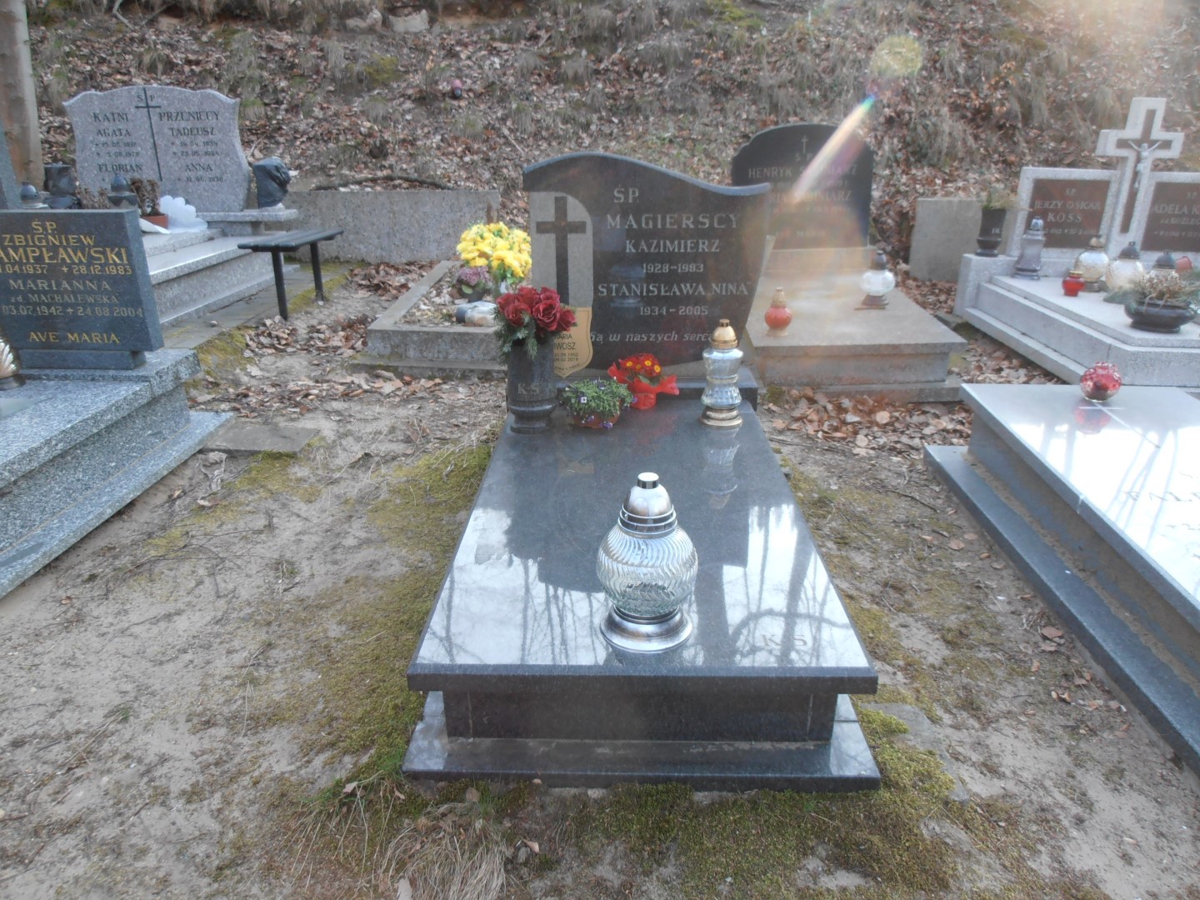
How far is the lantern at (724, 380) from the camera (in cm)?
285.1
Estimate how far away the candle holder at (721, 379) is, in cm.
285.1
